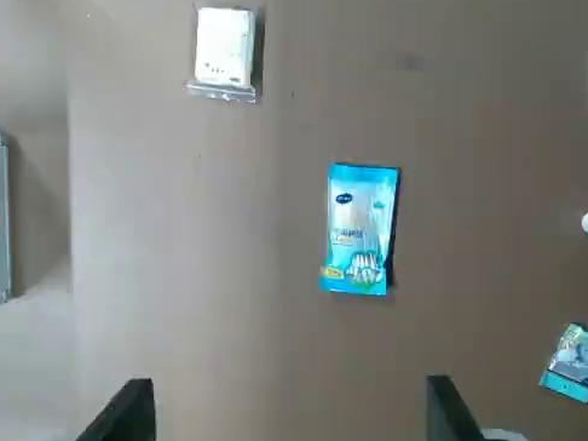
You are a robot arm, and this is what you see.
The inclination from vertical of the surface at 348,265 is 85 deg.
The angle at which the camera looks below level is 82 deg.
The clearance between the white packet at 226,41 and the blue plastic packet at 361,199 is 138 millimeters.
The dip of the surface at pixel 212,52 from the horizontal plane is 5 deg.
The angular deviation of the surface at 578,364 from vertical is 89 deg.
